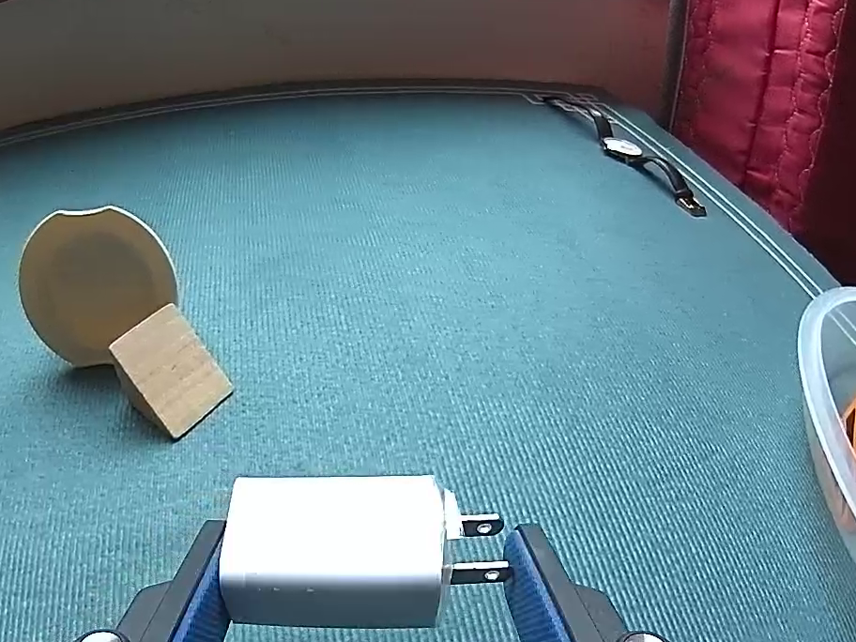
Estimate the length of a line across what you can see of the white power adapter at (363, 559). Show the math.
True span ≈ 3.0 cm
Endpoints: (363, 477), (363, 626)
Apparent span = 626 - 477 = 149 px
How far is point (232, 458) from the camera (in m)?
0.19
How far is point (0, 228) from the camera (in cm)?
28.8
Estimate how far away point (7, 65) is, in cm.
36.3
